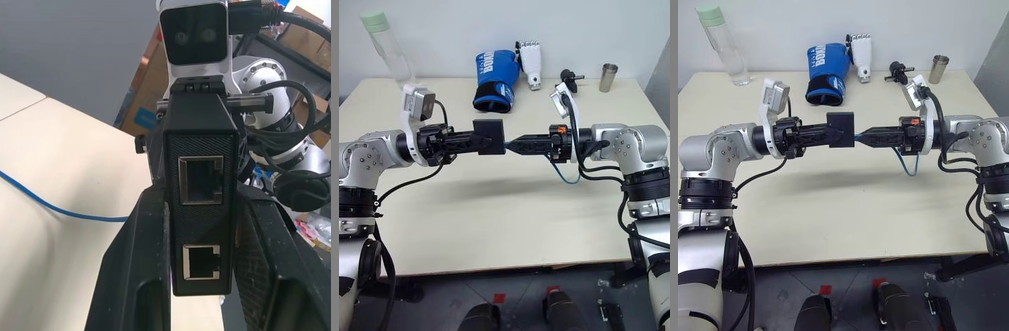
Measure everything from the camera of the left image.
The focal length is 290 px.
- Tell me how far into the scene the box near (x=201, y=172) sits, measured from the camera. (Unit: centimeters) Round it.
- 8 centimeters.
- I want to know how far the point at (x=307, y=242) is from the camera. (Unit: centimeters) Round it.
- 6 centimeters.
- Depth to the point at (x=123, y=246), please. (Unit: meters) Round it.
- 0.07 meters.
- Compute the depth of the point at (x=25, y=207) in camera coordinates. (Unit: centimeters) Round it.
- 34 centimeters.
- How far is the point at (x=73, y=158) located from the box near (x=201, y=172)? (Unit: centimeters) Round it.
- 42 centimeters.
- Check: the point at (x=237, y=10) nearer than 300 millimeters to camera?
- Yes.
